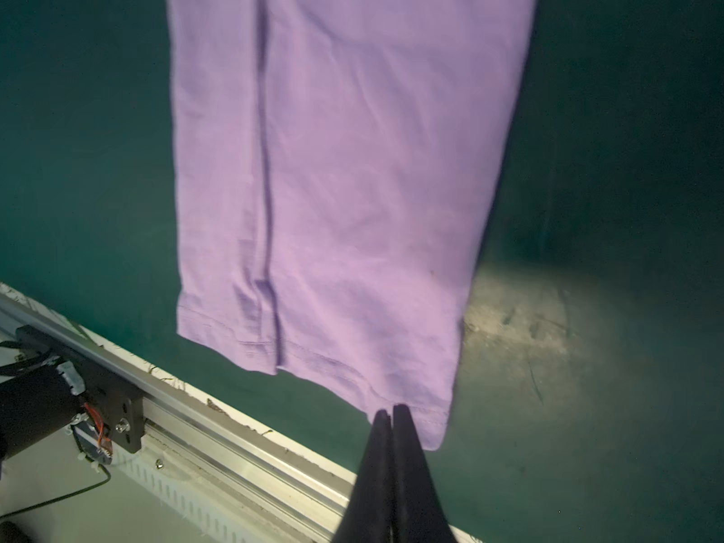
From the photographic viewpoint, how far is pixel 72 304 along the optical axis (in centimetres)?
33.4

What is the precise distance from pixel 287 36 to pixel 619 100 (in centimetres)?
15.5

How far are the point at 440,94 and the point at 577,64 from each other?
55mm

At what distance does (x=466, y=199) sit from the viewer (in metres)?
0.142

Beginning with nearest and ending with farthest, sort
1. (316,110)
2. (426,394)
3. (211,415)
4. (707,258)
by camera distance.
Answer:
(707,258), (316,110), (426,394), (211,415)

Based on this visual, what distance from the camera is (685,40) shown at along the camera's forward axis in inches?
3.81

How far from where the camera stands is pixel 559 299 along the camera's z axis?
0.450 ft

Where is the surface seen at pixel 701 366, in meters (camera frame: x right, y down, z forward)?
(0.144, 0.038, 0.120)

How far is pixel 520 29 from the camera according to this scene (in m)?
0.116

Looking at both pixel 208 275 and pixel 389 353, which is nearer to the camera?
pixel 389 353

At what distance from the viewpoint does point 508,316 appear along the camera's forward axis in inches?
5.87

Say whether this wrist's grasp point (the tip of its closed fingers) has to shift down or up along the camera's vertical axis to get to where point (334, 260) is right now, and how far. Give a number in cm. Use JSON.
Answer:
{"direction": "up", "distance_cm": 5.1}

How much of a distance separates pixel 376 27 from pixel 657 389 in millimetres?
200

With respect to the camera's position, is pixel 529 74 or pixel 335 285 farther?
pixel 335 285

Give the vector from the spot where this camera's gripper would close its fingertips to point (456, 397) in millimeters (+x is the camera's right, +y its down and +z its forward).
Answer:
(48, 22, 76)

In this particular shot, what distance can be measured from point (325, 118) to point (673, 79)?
0.147 m

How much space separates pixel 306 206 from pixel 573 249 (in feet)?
0.450

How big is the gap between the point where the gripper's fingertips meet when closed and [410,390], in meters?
0.089

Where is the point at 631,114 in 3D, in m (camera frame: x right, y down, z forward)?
(0.107, -0.058, 0.108)

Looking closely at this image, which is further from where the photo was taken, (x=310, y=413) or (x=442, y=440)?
(x=310, y=413)

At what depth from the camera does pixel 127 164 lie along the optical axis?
243 millimetres

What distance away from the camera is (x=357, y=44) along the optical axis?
0.140m

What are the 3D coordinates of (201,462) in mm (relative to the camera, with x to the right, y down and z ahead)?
(-148, 165, 307)

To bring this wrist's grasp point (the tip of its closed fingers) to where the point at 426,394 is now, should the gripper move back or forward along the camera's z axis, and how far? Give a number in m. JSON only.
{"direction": "forward", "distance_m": 0.080}

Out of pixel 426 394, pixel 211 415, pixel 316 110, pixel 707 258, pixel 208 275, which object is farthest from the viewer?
pixel 211 415

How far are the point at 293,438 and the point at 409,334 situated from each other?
0.135 m

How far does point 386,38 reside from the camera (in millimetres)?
134
